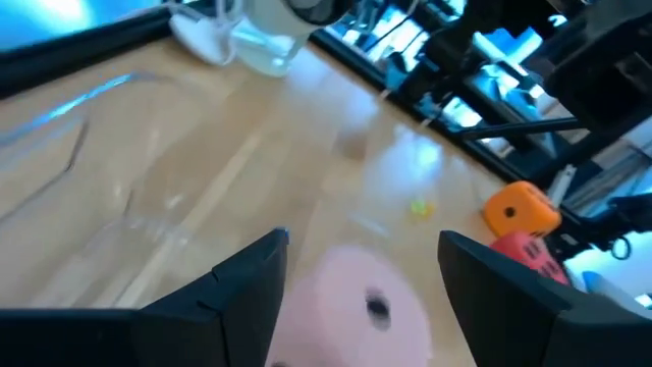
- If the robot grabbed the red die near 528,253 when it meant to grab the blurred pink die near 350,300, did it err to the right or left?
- Right
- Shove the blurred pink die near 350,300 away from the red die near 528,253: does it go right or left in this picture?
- Left
